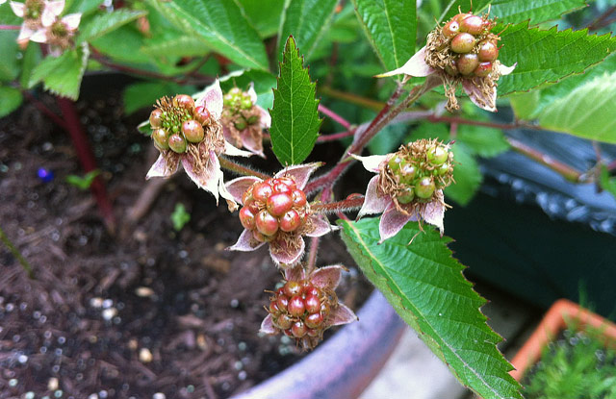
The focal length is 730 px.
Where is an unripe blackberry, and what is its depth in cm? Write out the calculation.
Position in the image: (273, 208)
Edges: (240, 220), (305, 195)
Size in the image = √((305 - 240)² + (220 - 195)²) = 70 px
True size ≈ 1.3 cm
Distance = focal length × true size / size in the image = 730 × 1.3 / 70 = 13.6 cm
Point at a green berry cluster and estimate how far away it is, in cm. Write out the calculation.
Position in the image: (421, 172)
Edges: (394, 189), (451, 153)
Size in the image = √((451 - 394)² + (189 - 153)²) = 67 px
True size ≈ 1.3 cm
Distance = focal length × true size / size in the image = 730 × 1.3 / 67 = 14.2 cm
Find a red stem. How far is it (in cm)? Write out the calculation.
Position in the image: (87, 160)
Edges: (63, 97), (114, 231)
Size in the image = √((114 - 63)² + (231 - 97)²) = 143 px
True size ≈ 5.4 cm
Distance = focal length × true size / size in the image = 730 × 5.4 / 143 = 27.6 cm
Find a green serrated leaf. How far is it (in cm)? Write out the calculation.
Position in the image: (294, 110)
Edges: (292, 37), (294, 163)
Size in the image = √((294 - 292)² + (163 - 37)²) = 126 px
True size ≈ 2.7 cm
Distance = focal length × true size / size in the image = 730 × 2.7 / 126 = 15.6 cm
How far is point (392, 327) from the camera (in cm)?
23.3
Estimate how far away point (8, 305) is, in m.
0.25
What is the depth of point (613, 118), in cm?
18.9
